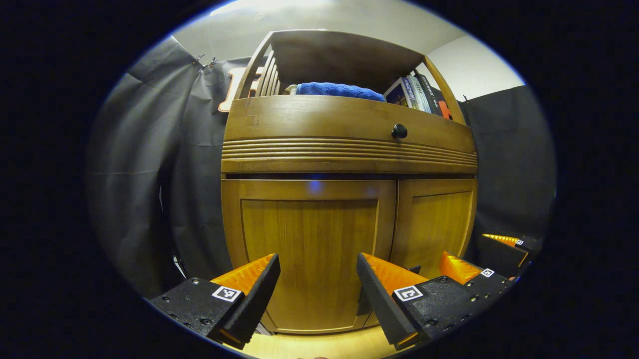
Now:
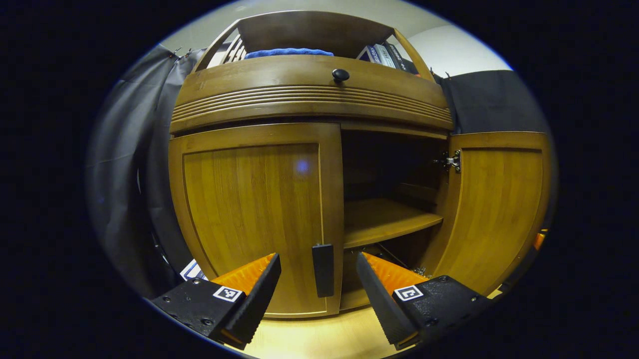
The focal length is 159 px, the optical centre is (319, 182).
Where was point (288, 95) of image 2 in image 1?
[352, 151]
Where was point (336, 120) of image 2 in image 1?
[392, 177]
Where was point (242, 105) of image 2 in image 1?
[308, 157]
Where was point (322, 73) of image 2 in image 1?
[381, 125]
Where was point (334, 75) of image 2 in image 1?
[395, 131]
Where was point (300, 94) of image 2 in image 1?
[364, 150]
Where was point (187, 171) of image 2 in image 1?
[247, 216]
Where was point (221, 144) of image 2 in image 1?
[288, 196]
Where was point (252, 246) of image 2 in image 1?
[307, 282]
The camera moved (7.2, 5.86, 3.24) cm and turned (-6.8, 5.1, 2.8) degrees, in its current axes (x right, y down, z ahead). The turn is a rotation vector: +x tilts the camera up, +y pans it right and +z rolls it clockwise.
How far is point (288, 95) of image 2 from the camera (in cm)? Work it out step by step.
Same point in image 1: (352, 151)
Lens distortion: too large to triangulate
Estimated depth ≈ 19.5 cm
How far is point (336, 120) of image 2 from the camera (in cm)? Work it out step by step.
Same point in image 1: (392, 177)
Lens distortion: too large to triangulate
Estimated depth ≈ 21.8 cm
